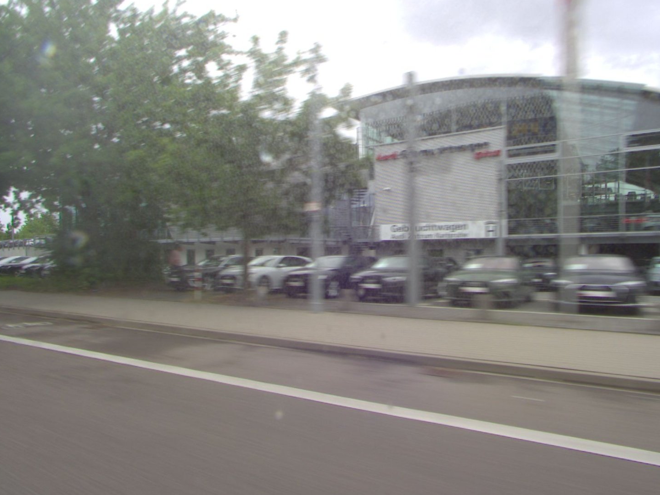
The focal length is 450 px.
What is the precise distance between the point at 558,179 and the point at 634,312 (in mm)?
17012

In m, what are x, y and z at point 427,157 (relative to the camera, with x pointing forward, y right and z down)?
(29.10, 6.38, -5.64)

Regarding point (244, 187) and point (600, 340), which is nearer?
point (600, 340)

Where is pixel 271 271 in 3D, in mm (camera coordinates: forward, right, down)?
(16240, -2106, 817)

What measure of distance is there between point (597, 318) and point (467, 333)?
11.7 feet

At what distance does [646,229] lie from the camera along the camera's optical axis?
2187 centimetres

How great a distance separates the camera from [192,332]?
8.94 meters

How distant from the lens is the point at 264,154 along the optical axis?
11477 millimetres

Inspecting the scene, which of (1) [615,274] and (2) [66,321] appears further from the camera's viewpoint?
(2) [66,321]

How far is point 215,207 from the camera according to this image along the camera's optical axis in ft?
41.3

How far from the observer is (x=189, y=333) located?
29.5 feet

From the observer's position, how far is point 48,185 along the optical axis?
17596mm

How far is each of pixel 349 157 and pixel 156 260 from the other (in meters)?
10.8

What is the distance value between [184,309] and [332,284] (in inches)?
191

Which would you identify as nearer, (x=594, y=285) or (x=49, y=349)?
(x=49, y=349)

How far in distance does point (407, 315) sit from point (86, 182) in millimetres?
10776

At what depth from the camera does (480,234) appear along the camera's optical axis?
26.2 metres

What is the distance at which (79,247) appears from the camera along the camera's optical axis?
59.6 feet

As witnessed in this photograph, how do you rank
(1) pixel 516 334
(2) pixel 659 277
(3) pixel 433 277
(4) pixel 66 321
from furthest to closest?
(2) pixel 659 277, (3) pixel 433 277, (4) pixel 66 321, (1) pixel 516 334

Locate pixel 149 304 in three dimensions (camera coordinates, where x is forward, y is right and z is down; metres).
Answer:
(12.50, -4.95, 1.51)

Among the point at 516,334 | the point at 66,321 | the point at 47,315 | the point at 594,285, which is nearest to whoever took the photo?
the point at 516,334

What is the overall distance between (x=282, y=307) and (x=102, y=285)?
999 cm

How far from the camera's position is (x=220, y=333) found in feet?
28.0
